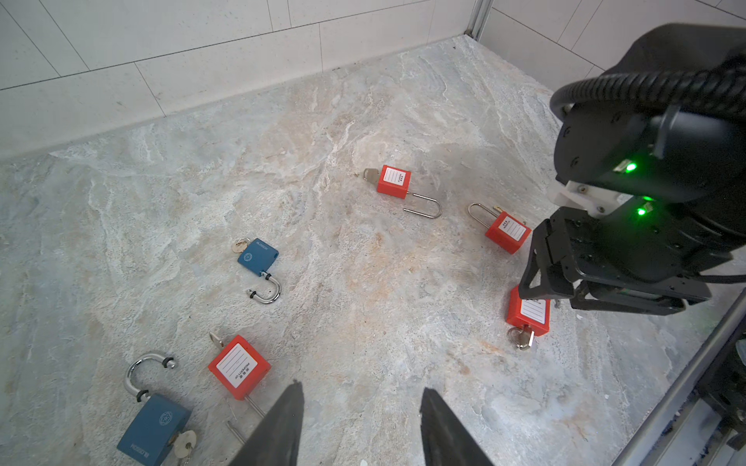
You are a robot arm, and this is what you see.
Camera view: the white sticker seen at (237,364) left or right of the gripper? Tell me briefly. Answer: Left!
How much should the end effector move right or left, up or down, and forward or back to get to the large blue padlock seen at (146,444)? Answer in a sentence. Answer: It's 0.186 meters to the left, 0.160 meters down and 0.073 meters forward.
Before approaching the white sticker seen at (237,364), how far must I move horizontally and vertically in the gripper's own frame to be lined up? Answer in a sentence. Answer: Aligning the claw with the white sticker seen at (237,364) in gripper coordinates takes 0.120 meters to the left and 0.126 meters down.
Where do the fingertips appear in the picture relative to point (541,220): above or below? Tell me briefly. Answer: In the picture, the fingertips are below point (541,220).
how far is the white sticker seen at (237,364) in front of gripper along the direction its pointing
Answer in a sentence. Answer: The white sticker seen at (237,364) is 0.124 meters ahead.
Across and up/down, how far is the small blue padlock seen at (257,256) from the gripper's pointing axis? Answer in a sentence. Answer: To line the gripper up with the small blue padlock seen at (257,256) in its own frame, it should move 0.124 meters to the left and 0.069 meters down.
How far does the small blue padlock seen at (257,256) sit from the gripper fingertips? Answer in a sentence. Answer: I'd put it at 0.269 meters.
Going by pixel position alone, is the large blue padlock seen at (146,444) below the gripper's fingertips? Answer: Yes.
